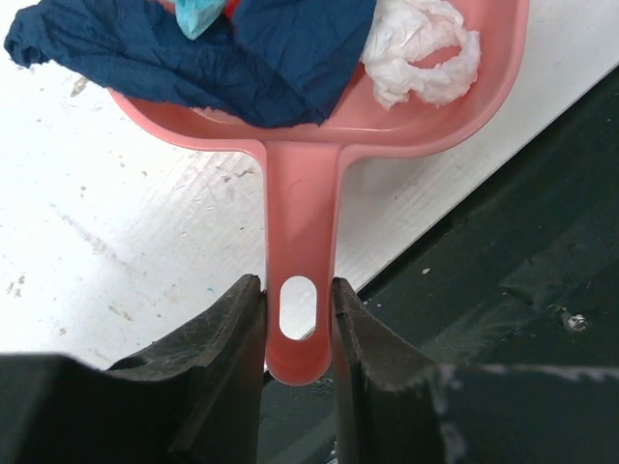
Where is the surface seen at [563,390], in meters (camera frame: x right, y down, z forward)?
(0.020, 0.012, 0.032)

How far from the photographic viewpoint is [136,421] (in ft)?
0.158

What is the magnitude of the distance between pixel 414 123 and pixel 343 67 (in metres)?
0.034

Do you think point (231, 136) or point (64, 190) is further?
point (64, 190)

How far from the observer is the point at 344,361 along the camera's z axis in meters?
0.081

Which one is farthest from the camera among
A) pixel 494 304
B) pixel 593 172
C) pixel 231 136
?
pixel 494 304

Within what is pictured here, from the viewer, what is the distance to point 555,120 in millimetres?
170

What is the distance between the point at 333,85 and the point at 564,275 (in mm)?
138

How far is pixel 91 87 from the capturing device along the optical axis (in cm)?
18.4

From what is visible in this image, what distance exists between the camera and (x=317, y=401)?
230 millimetres

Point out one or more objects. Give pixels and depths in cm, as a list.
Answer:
- pink dustpan (330, 127): 15.6 cm

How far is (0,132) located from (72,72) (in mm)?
49

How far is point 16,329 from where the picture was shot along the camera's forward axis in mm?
233

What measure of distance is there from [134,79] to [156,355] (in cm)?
9.3

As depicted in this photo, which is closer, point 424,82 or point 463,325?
point 424,82

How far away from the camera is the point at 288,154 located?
136 millimetres

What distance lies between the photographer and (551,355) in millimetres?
204

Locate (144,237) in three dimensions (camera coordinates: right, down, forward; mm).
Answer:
(-81, 3, 206)
